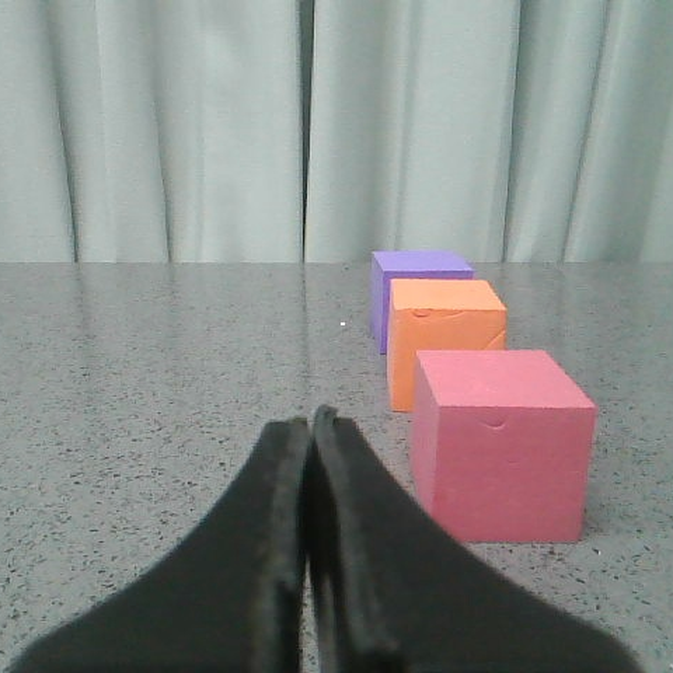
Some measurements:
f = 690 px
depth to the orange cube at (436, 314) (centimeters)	37
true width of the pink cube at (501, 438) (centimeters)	8
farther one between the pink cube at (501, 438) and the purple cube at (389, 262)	purple cube
